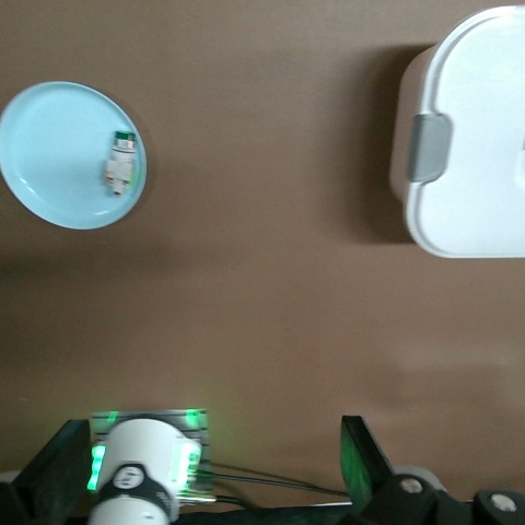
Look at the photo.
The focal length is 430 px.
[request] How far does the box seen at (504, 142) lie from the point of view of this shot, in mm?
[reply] It's about 409 millimeters away.
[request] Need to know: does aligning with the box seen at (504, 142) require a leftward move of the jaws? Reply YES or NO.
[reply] NO
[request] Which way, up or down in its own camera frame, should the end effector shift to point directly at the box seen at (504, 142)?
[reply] That's a move up.
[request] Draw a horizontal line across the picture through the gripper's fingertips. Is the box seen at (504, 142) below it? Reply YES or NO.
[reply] NO.
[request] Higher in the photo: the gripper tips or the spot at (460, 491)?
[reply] The gripper tips are higher in the photo.
